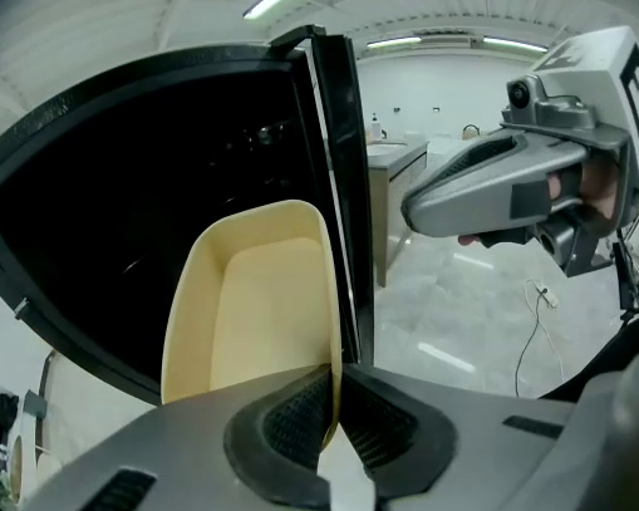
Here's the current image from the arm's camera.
Locate any container with one point.
250,304
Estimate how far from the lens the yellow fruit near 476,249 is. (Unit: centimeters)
not in this picture
Compared with the surface at 378,295, is the surface at 421,111 farther from the camera?
yep
